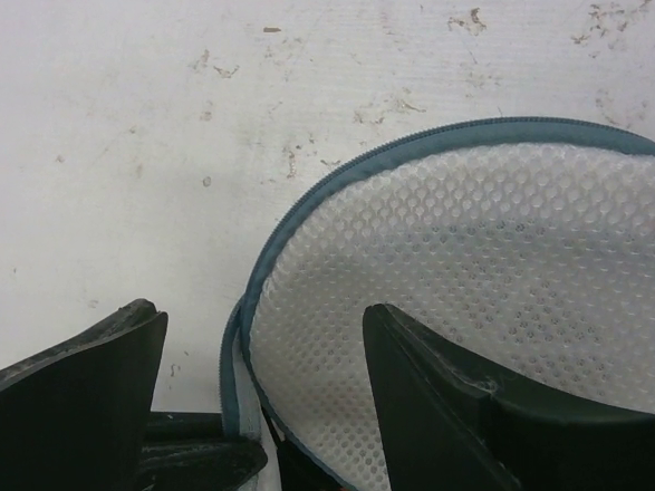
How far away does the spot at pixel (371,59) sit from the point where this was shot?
11.9 inches
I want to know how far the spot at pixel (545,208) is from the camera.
5.3 inches
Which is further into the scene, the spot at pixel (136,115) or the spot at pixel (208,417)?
the spot at pixel (136,115)
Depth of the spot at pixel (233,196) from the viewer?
12.5 inches
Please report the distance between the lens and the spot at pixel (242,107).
12.7 inches
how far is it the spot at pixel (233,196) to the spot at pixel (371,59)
4.8 inches
